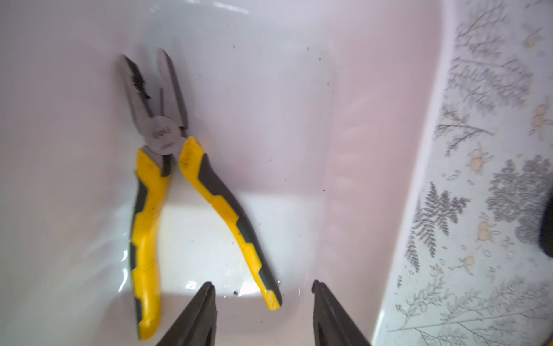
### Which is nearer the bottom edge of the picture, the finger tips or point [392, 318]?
point [392, 318]

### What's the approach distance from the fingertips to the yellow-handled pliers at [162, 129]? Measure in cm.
4.9

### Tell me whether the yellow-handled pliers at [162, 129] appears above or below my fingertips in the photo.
above

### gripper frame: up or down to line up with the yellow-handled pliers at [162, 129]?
up

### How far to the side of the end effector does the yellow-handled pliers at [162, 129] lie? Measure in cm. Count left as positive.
6.2

